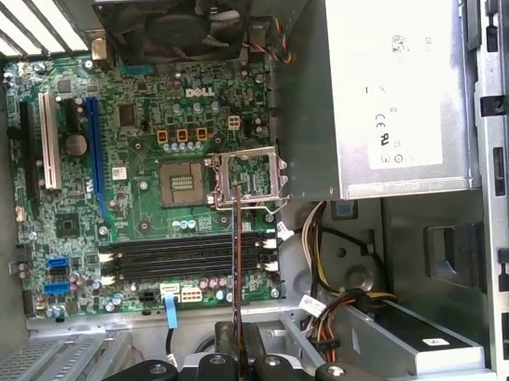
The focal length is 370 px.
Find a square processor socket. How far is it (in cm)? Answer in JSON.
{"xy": [180, 178], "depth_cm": 34.5}
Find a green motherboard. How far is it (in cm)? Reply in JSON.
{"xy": [139, 132], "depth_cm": 34.3}
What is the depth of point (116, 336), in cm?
34.3
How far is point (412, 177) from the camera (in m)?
0.208
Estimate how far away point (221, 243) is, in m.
0.343
